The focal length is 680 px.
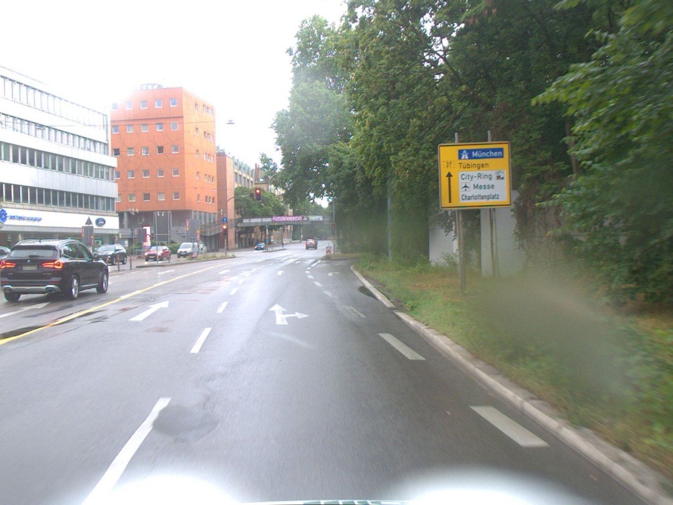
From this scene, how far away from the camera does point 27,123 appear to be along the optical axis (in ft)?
232

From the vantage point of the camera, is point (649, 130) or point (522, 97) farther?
point (522, 97)

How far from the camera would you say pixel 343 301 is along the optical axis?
1947cm

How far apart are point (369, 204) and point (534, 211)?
2692cm

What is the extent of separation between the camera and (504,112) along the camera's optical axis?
1855cm

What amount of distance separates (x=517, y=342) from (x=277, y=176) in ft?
231

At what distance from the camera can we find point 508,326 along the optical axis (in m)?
8.26

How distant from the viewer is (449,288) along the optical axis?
724 inches

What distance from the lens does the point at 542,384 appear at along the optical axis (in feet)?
22.0

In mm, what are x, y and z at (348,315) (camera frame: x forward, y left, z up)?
(15438, -284, -1366)

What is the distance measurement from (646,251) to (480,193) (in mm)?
5493

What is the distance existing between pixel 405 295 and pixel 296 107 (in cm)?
5779

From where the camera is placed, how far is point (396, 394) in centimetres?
743

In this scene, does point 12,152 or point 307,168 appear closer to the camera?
point 12,152

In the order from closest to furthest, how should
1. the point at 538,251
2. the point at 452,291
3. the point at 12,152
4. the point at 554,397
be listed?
the point at 554,397, the point at 452,291, the point at 538,251, the point at 12,152

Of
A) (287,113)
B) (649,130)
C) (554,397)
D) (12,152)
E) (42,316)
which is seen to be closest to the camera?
(554,397)

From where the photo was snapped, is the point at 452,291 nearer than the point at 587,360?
No

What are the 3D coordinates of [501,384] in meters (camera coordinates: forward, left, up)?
(7.84, -1.89, -1.44)

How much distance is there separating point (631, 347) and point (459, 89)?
12.6 metres

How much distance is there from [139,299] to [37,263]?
279 cm

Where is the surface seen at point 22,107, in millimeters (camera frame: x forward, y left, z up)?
(69476, 32420, 14341)

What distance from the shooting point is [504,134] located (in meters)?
18.6

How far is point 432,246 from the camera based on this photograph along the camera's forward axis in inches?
1322
